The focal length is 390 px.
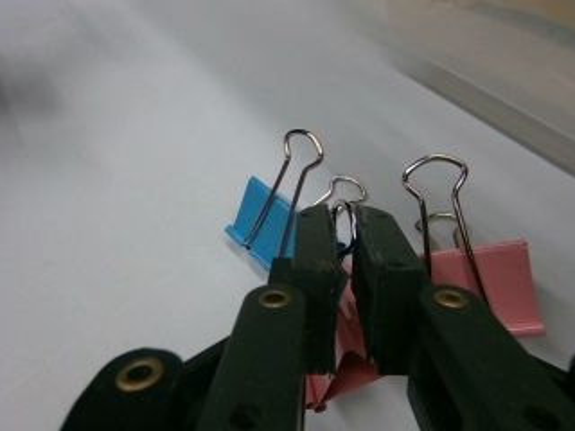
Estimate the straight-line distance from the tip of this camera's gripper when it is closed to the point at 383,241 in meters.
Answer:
0.029

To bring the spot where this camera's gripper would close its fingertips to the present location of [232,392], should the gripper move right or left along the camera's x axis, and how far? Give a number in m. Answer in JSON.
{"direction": "left", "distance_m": 0.022}

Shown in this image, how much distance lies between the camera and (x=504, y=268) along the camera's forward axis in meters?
0.094

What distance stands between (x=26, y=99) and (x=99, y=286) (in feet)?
0.566

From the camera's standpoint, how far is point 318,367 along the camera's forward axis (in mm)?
76

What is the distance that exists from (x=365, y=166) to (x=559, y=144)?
0.081 metres

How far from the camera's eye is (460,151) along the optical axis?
16.5 centimetres

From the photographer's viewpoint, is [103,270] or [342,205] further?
[103,270]

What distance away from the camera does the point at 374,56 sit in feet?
0.702

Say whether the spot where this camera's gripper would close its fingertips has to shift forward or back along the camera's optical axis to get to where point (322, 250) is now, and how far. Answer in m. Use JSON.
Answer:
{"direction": "back", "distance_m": 0.030}

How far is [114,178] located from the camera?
0.203 meters

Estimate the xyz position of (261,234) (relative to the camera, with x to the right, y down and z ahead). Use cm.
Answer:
(-1.0, 0.7, 14.9)

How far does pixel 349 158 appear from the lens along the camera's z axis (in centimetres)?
17.6

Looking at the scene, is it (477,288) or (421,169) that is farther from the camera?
(421,169)

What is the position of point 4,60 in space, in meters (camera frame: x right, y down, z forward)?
(-0.213, -0.117, 0.304)

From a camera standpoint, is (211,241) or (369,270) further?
(211,241)

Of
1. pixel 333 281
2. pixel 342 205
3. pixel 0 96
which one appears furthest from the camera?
pixel 0 96

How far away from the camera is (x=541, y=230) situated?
0.450ft

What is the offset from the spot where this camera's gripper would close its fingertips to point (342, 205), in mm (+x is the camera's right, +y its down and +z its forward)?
(6, -10, 37)

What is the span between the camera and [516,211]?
144 mm

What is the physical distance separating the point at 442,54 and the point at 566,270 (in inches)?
5.08

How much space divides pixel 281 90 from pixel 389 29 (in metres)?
0.076

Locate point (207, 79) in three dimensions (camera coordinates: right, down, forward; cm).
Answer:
(-4.7, -8.1, 23.5)

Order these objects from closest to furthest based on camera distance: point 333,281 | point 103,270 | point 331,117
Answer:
point 333,281 < point 103,270 < point 331,117

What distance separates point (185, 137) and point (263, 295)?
0.514 feet

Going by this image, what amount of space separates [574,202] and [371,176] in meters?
0.077

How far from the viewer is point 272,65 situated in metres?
0.229
